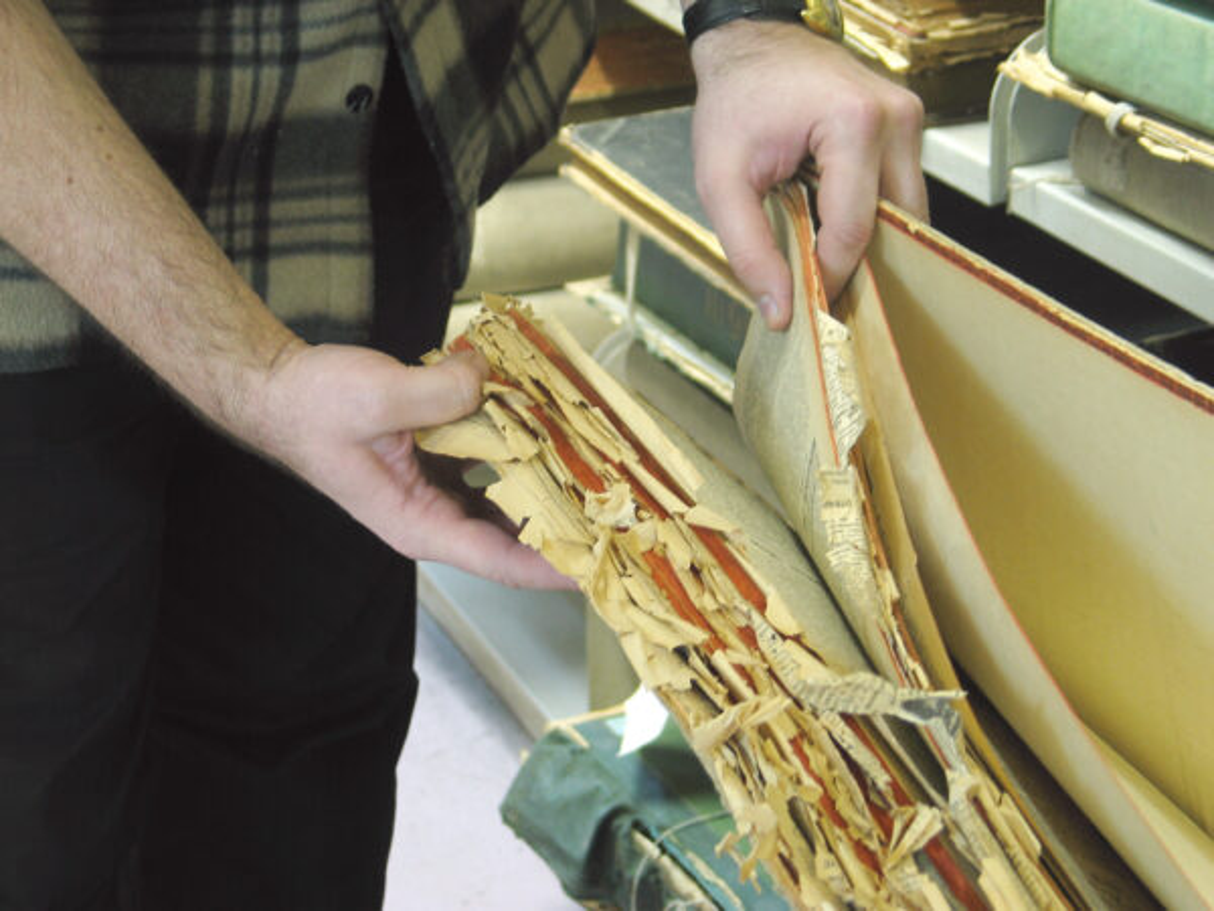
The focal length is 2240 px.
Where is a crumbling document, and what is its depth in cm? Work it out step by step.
Position in the image: (759, 622)
Edge pixels: (492, 300), (984, 901)
Apparent size = √((984 - 492)² + (901 - 300)²) = 777 px
Actual size ≈ 41.0 cm
Distance = focal length · actual size / apparent size = 2240 · 41.0 / 777 = 118.2 cm
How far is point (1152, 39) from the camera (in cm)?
150.6
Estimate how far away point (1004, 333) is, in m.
1.281
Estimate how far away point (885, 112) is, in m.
1.409
